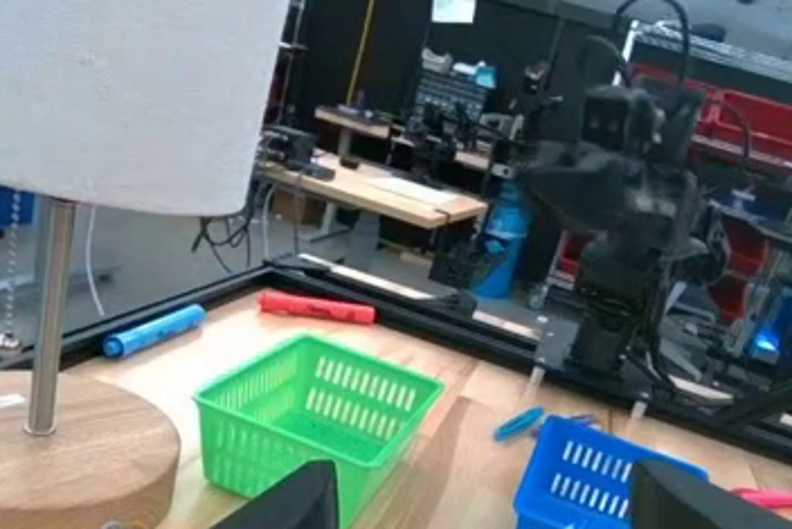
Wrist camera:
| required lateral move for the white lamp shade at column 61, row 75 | left |
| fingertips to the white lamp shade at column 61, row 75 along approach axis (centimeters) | 18 |
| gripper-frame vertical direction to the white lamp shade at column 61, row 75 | up |
